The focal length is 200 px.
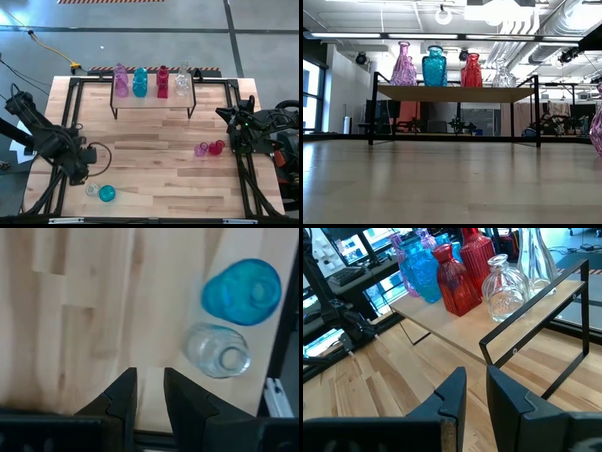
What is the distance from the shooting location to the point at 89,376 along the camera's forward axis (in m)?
0.296

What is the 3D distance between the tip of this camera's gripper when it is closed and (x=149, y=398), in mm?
214

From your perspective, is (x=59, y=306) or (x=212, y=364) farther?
(x=59, y=306)

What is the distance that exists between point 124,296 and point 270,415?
287 millimetres

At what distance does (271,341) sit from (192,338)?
0.133m

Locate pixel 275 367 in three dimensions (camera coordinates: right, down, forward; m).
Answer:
(0.195, 0.042, 0.326)

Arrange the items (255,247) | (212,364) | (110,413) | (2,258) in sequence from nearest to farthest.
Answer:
(110,413) < (212,364) < (2,258) < (255,247)

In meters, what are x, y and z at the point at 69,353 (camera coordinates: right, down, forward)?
(-0.117, 0.020, 0.288)

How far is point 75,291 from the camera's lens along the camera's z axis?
0.276m

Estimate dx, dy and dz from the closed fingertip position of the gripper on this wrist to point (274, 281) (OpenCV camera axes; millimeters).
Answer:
(119, -77, 95)

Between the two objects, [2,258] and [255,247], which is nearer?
[2,258]

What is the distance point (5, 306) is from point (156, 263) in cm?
21.9

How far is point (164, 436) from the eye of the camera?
12.66 inches

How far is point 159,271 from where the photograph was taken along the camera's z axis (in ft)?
0.933

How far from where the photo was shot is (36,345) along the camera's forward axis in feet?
0.921

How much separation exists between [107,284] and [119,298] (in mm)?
26

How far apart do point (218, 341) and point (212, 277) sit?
0.375 feet

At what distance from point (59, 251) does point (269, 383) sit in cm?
36.6

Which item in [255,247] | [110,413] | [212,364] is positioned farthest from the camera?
[255,247]

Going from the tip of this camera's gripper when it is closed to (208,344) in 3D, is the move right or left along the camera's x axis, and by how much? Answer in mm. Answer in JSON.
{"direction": "right", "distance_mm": 63}

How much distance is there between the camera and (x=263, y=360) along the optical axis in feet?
1.058

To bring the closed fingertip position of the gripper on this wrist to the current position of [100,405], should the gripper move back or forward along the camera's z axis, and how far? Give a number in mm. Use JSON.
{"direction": "back", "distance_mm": 46}

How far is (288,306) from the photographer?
0.313m

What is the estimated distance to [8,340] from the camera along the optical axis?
0.275 meters

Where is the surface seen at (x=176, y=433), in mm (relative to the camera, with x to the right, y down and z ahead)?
(11, 39, 85)

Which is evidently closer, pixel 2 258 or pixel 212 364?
pixel 212 364

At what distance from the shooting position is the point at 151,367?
304 mm
